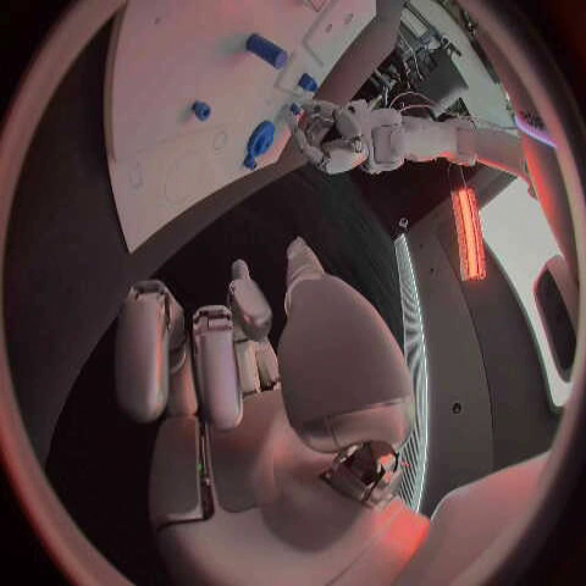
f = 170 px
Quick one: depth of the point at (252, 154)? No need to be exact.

It's about 25 cm away.

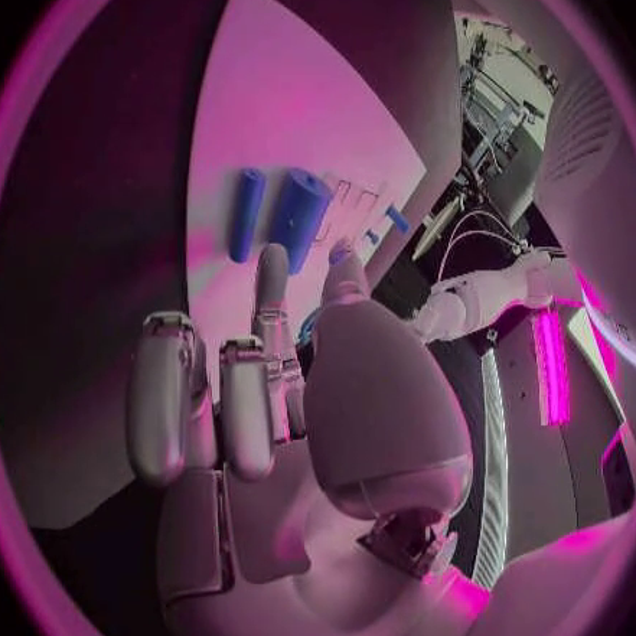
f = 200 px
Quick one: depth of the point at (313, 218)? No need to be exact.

It's about 12 cm away.

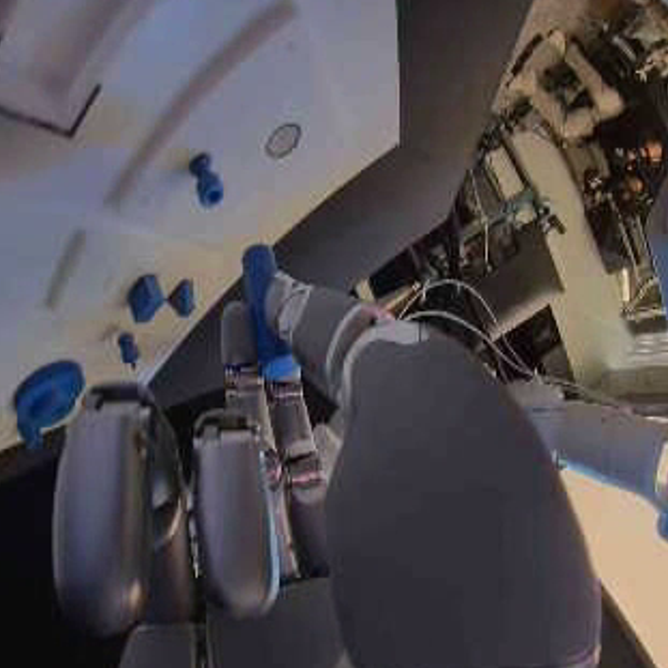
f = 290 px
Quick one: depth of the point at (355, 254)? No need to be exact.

It's about 46 cm away.

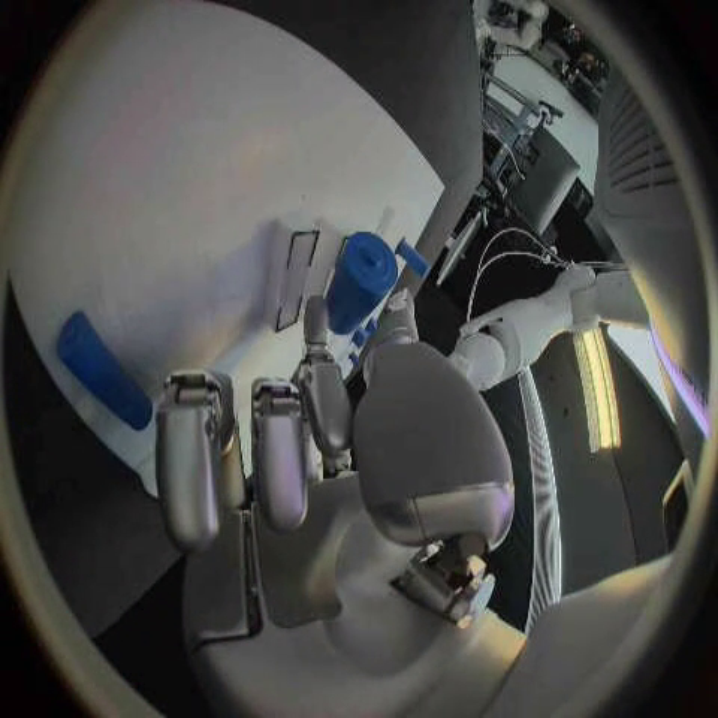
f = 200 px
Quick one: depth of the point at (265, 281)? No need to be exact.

It's about 10 cm away.

